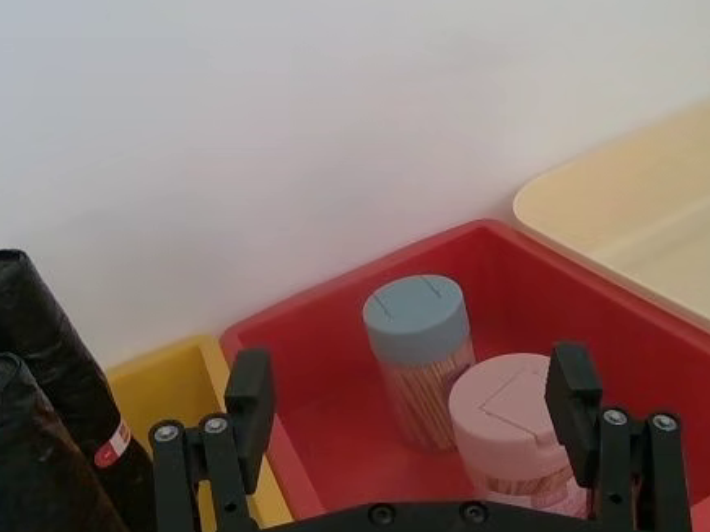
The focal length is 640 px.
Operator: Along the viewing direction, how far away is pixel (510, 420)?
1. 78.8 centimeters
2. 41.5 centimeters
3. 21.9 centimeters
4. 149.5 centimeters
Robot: 3
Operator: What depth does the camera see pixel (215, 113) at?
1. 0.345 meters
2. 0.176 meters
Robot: 1
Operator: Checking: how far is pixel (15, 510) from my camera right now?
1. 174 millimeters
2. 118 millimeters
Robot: 1
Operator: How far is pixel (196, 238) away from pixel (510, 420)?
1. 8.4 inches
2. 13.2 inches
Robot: 1
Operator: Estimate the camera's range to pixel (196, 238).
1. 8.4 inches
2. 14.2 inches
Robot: 2
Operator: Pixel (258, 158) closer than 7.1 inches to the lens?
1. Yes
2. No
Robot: 2
